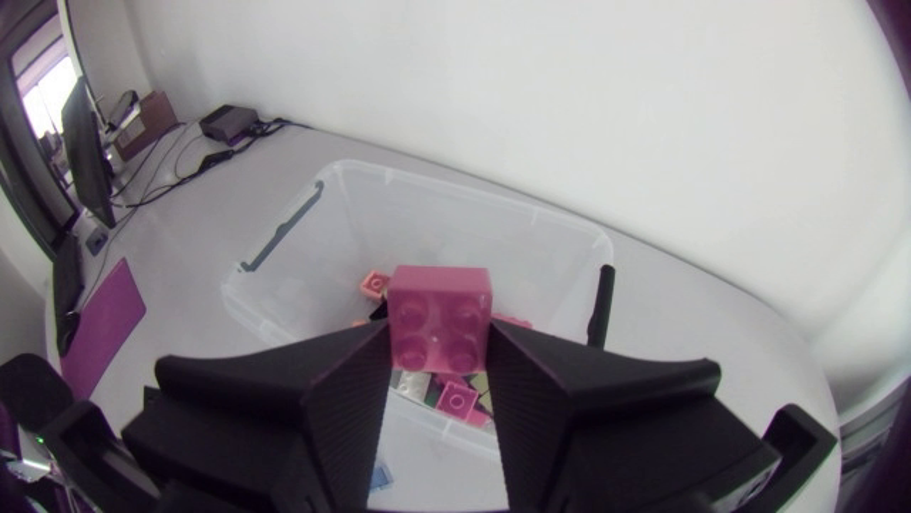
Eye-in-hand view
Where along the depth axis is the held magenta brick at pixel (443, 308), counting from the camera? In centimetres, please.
9.4cm
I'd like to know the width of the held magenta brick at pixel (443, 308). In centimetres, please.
3.1cm
